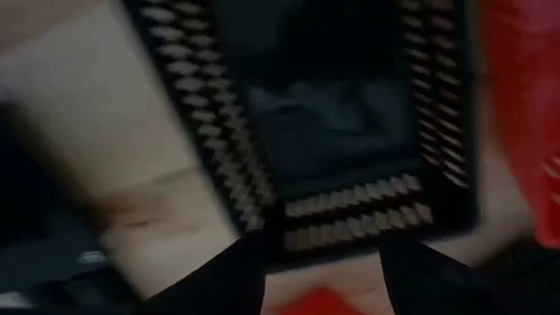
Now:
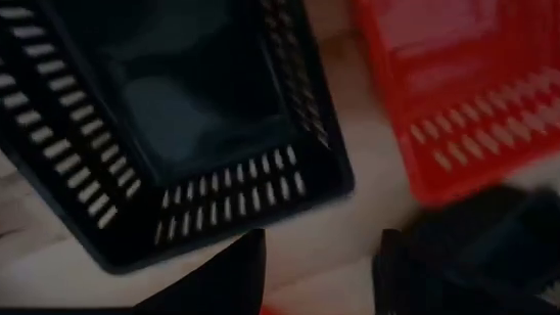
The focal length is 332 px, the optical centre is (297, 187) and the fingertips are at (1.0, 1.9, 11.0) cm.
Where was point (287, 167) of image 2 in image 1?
[410, 195]
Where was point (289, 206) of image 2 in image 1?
[411, 230]
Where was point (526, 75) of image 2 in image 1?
out of view
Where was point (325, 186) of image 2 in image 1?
[454, 221]
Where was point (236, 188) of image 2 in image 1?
[357, 209]
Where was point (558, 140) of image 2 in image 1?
out of view
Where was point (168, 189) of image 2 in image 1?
[290, 200]
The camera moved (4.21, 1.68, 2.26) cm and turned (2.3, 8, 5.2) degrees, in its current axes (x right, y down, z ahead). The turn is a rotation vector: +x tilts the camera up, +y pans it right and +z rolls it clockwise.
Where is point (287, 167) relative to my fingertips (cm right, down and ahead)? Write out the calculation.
Match in image 1: (410, 195)
Lens distortion: small
Corrected for the turn = (410, 195) rotated by (-2.3, -8, -5.2) degrees = (361, 200)
Shift in x = 361 - 287 = 74 px
Pixels from centre = 361 - 297 = 64 px
Depth = (focal length * move right - pixels from centre * move ahead) / shift = (332 * 4.21 - 64 * 2.26) / 74 = (1397.72 - 144.64) / 74 = 1253.08 / 74 = 16.9 cm
Right of the camera = (x - centre x) * depth / focal length = (287 - 297) * 16.9 / 332 = -0.5 cm
Down from the camera = (y - centre y) * depth / focal length = (167 - 187) * 16.9 / 332 = -1.0 cm
From the fingertips = (right, down, depth) - fingertips = (-0.5, -1.0, 16.9) - (1.0, 1.9, 11.0) = (-1.5, -2.9, 5.9) cm
Is that point where the fingertips would close? no
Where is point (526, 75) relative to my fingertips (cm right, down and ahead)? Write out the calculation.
Match in image 1: out of view, so can't triangulate
Depth by eye ≈ 17.7 cm
Right of the camera ≈ 12.4 cm
Down from the camera ≈ -6.1 cm
From the fingertips = (right, down, depth) - fingertips = (12.4, -6.1, 17.7) - (1.0, 1.9, 11.0) = (11.4, -8.0, 6.7) cm
Is that point where the fingertips would close? no
